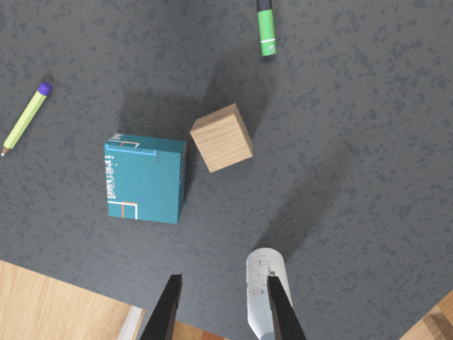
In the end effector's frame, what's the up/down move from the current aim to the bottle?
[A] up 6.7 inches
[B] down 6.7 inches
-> B
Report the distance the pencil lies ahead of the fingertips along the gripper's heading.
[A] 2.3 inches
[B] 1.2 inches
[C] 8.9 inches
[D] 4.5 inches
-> C
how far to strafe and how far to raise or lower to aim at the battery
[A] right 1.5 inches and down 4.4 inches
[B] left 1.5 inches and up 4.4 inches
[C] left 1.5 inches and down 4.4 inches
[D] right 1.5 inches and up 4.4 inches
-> D
